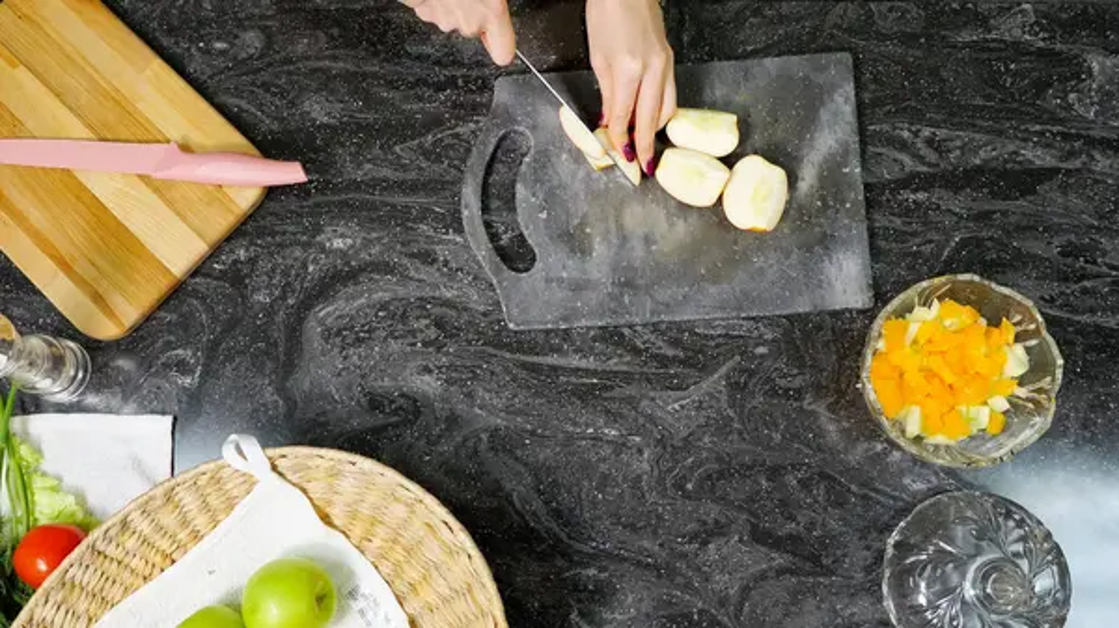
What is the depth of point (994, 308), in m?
1.128
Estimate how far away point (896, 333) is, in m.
1.121
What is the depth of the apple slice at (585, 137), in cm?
120.4
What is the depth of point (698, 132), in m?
1.193
